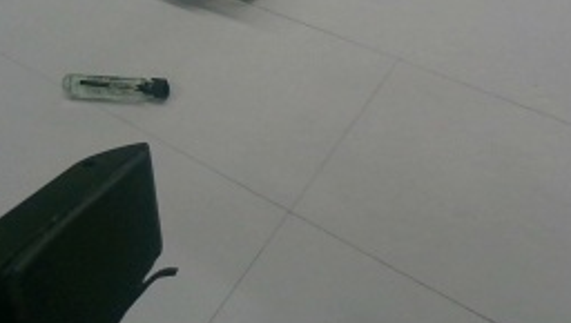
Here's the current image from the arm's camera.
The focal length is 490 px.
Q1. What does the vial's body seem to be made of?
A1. Clear glass or plastic

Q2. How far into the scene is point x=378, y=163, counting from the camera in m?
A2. 0.203 meters

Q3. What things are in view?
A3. A small clear vial with a black cap, a dark gripper part, a white surface with thin lines, and part of a dark object at the top edge.

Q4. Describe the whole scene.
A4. A pale surface marked with thin, crossing lines fills most of the view. A small transparent vial with a dark cap lies on its side toward the upper left, and a dark gripper part reaches in from the lower left. Part of another dark object shows at the top edge, and the right side is empty.

